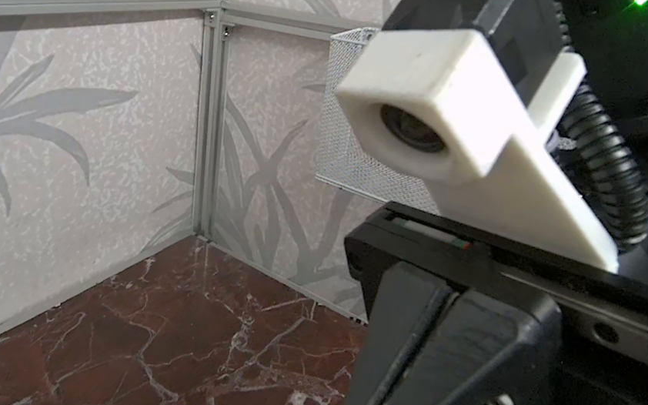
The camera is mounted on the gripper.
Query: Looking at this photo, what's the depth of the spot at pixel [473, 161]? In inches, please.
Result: 4.9 in
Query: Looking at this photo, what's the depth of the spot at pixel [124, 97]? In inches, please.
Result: 28.3 in
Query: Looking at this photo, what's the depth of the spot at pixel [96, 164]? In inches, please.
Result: 28.1 in
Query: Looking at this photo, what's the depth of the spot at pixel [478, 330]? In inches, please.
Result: 6.0 in
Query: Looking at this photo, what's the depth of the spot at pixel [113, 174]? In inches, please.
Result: 29.3 in
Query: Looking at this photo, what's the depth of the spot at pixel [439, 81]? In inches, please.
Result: 4.5 in
